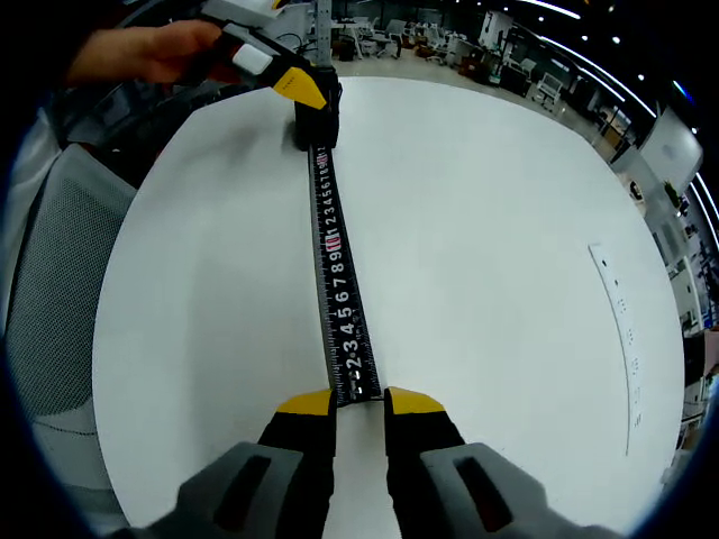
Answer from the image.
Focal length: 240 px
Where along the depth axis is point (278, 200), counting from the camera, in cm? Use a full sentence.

The estimated depth of point (278, 200) from the camera is 19.0 cm.

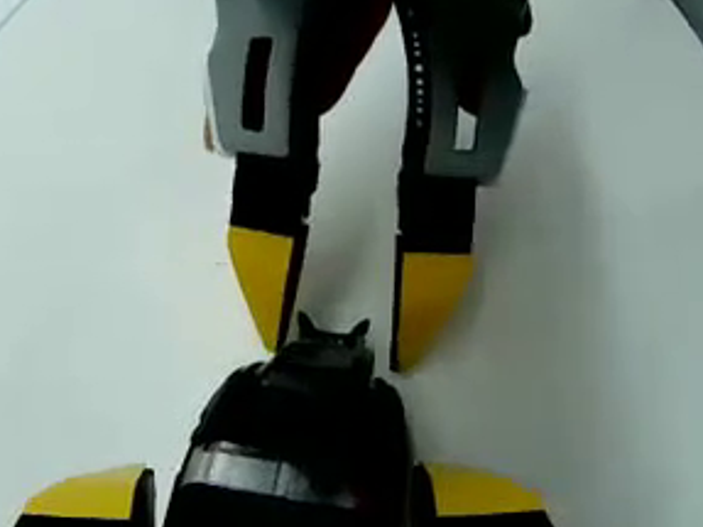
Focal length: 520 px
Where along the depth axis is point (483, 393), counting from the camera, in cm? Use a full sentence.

The estimated depth of point (483, 393) from the camera is 18.3 cm.

